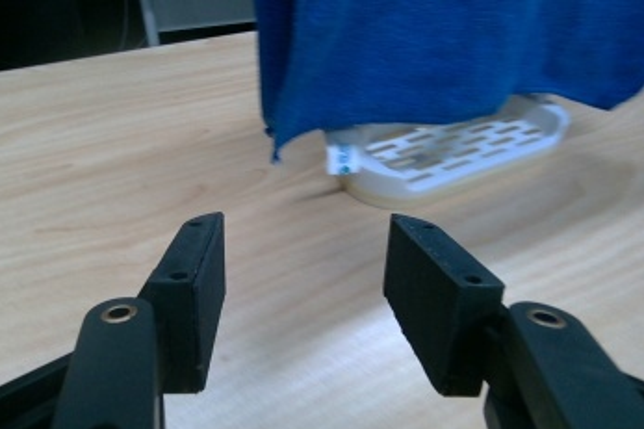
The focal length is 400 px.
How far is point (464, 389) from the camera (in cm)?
7.8
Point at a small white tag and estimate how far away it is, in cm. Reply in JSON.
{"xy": [342, 158], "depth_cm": 22.6}
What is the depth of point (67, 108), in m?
0.325
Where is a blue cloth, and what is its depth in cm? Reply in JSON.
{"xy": [438, 60], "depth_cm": 20.3}
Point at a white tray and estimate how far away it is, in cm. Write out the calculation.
Pixel: (455, 155)
Opposite edges: (331, 176), (564, 132)
Span in pixels = sqrt((564 - 331)^2 + (176 - 132)^2) = 237 px
Physical span ≈ 16.0 cm
Depth = focal length * physical span / span in pixels = 400 * 16.0 / 237 = 27.0 cm
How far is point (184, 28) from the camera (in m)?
1.548
